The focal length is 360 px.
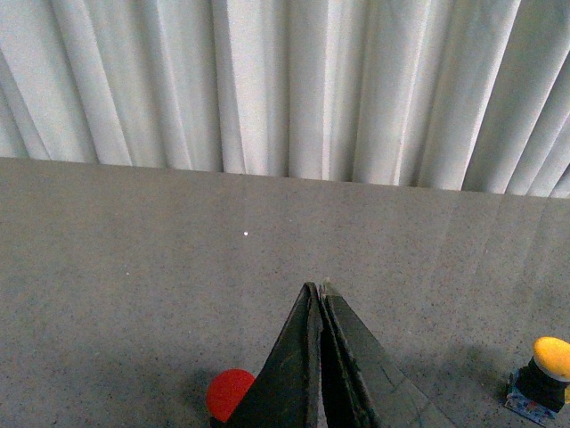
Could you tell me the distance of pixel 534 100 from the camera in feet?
1.873

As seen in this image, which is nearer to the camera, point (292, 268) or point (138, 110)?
point (292, 268)

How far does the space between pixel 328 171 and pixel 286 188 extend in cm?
9.1

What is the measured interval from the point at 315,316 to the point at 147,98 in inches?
27.26

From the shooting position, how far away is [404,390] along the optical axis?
0.204 feet

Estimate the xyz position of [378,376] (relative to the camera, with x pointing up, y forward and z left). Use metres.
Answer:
(-0.029, 0.065, -0.017)

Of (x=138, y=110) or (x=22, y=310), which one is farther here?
(x=138, y=110)

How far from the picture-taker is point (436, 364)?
359 mm

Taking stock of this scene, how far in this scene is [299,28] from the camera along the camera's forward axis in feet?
1.829

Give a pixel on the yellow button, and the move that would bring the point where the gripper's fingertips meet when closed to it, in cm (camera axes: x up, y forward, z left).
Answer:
[551, 358], offset (-9.0, 18.1, -20.5)

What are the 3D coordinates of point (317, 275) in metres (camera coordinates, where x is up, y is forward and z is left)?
(-0.076, 0.476, -0.044)

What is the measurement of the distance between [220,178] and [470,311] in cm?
51.0

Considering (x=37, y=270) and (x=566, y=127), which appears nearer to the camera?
(x=37, y=270)

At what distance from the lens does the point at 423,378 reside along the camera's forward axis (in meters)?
0.344

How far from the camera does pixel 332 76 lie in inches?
23.75

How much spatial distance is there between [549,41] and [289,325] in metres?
0.657

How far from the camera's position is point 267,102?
64.6 centimetres

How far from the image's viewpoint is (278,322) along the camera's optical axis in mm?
406
